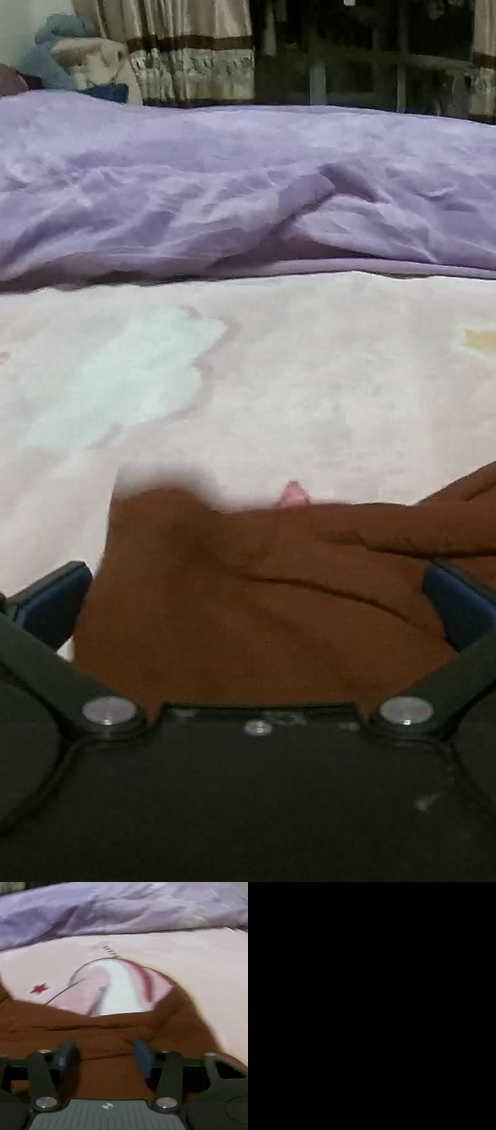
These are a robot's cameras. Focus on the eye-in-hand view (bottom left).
Tell me the distance from the camera to the bed sheet seen at (228, 975). [centimetres]
Its depth is about 27.0cm.
How far is the spot at pixel (139, 939) from me, looking through this camera in centimetres?
The depth is 37.3cm.
Give the depth of the spot at pixel (164, 924) relative to the camera. [centimetres]
40.2cm or so.
Looking at this photo, is the spot at pixel (94, 968) or the spot at pixel (190, 987) farther from where the picture was taken?
My answer is the spot at pixel (94, 968).
The spot at pixel (112, 915) — depth in centimetres?
40.1cm, roughly.
At what distance from the camera does the spot at pixel (168, 1098) appear in centimetres?
Depth: 6.1cm.
The spot at pixel (1, 1076): more than 12cm from the lens or not? True or false?
False.
